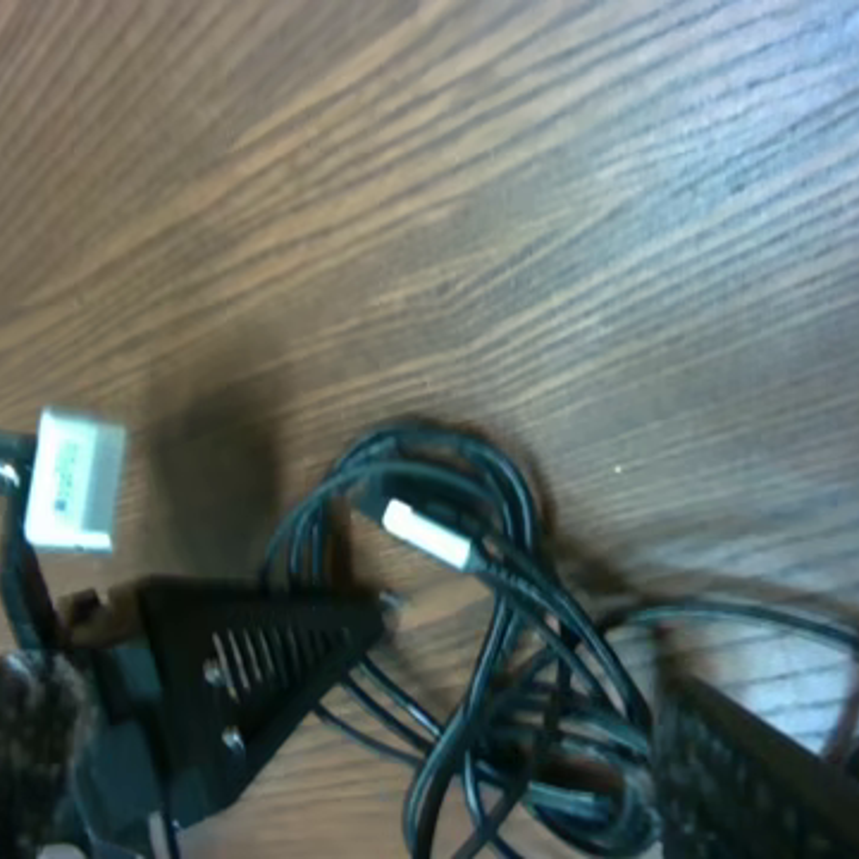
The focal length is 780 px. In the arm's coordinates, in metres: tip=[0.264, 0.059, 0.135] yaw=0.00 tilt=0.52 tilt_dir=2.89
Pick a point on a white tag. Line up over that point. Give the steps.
White tag: at (75, 478)
Going straight down, the gripper lands at: (630, 416)
Error right in the picture ≈ -0.131 m
Error up in the picture ≈ -0.017 m
Picture right, in the arm's axes = (cos(yaw), sin(yaw)) = (cos(0.00), sin(0.00)) = (1.000, 0.000)
Picture up, in the arm's axes = (-sin(yaw), cos(yaw)) = (0.000, 1.000)
Move = error right * picture right + error up * picture up = -0.131 * (1.000, 0.000) + (-0.017) * (0.000, 1.000) = (-0.131, -0.017) m
Goal = tip + move = (0.264, 0.059) + (-0.131, -0.017) = (0.133, 0.042) m
Distance to move = sqrt((-0.131)^2 + (-0.017)^2) = 0.132 m
Already lined up (within 0.02 m)? 0.132 >= 0.02, so no
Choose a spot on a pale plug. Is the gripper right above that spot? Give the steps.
Pale plug: at (428, 530)
Going straight down, the gripper lands at: (630, 416)
Error right in the picture ≈ -0.054 m
Error up in the picture ≈ -0.042 m
Picture right, in the arm's axes = (cos(yaw), sin(yaw)) = (cos(0.00), sin(0.00)) = (1.000, 0.000)
Picture up, in the arm's axes = (-sin(yaw), cos(yaw)) = (0.000, 1.000)
Move = error right * picture right + error up * picture up = -0.054 * (1.000, 0.000) + (-0.042) * (0.000, 1.000) = (-0.054, -0.042) m
Goal = tip + move = (0.264, 0.059) + (-0.054, -0.042) = (0.210, 0.017) m
Distance to move = sqrt((-0.054)^2 + (-0.042)^2) = 0.068 m
Lined up (within 0.02 m)? 0.068 >= 0.02, so no
